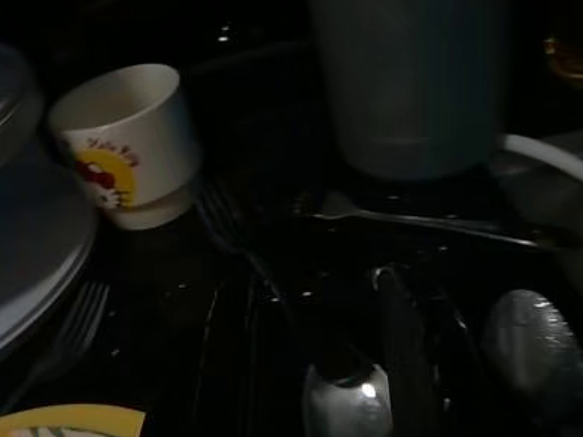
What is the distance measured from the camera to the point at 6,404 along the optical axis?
11.82 inches

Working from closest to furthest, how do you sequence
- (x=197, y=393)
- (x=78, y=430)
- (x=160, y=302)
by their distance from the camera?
1. (x=197, y=393)
2. (x=78, y=430)
3. (x=160, y=302)

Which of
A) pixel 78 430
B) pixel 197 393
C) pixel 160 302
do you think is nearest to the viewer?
pixel 197 393

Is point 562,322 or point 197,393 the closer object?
point 197,393

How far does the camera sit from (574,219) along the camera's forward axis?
14.72 inches

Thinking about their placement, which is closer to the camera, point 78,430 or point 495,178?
point 78,430

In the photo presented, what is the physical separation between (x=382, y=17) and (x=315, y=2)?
42 millimetres

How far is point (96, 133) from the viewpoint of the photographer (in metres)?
0.335

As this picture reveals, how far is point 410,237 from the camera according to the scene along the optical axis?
0.334 meters

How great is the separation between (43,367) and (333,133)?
0.234 metres

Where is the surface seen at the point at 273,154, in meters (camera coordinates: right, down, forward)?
(-0.012, -0.044, 0.420)

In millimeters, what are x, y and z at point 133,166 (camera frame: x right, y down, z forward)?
(-91, -30, 350)

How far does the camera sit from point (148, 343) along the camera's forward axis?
1.035 feet

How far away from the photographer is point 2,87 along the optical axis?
0.318 m

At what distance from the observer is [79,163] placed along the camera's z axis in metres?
0.352

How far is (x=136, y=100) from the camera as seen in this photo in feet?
1.248

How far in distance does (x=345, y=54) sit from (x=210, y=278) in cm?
14.3

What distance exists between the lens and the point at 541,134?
393 mm

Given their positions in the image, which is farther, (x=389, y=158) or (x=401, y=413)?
(x=389, y=158)

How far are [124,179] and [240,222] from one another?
0.073 metres

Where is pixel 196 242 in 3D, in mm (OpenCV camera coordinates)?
(-57, 14, 368)

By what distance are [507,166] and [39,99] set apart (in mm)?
286
